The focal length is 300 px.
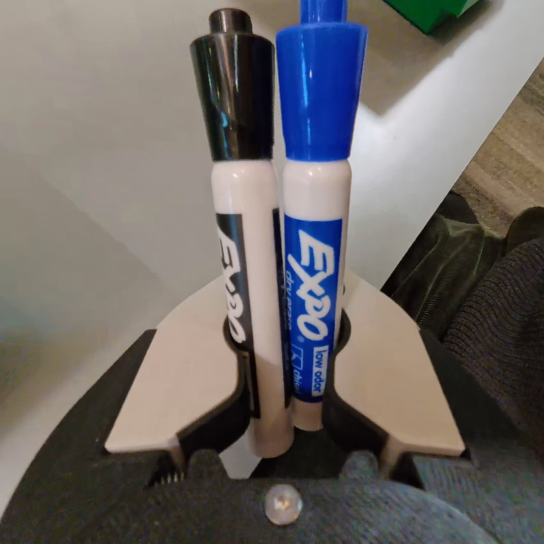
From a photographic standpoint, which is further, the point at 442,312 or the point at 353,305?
the point at 442,312

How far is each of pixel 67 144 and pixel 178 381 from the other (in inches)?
7.85

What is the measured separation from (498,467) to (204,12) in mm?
352

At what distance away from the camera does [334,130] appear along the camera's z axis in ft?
0.221

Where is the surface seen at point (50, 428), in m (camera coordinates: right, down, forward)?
(-0.106, 0.076, 0.145)

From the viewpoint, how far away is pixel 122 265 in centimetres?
18.3

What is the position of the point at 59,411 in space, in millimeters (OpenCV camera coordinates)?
(-103, 69, 148)

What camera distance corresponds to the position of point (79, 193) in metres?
0.196

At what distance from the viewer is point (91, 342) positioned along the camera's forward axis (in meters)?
0.163

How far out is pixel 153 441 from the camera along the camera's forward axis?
62 millimetres

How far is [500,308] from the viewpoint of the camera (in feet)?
0.709

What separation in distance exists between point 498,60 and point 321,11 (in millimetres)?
402

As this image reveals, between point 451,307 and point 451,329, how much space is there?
33 millimetres

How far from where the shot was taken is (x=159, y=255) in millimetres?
188

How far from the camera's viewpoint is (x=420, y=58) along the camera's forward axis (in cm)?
31.1

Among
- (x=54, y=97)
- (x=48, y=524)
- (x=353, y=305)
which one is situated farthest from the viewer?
(x=54, y=97)

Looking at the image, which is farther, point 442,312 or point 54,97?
point 442,312

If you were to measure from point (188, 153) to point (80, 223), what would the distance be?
0.083 meters

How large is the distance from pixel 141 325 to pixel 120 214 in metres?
0.072

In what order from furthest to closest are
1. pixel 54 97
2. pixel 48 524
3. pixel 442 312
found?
pixel 442 312
pixel 54 97
pixel 48 524

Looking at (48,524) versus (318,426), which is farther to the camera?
(318,426)

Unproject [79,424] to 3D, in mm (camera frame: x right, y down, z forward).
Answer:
(-42, 34, 66)

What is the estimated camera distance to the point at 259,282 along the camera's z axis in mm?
82
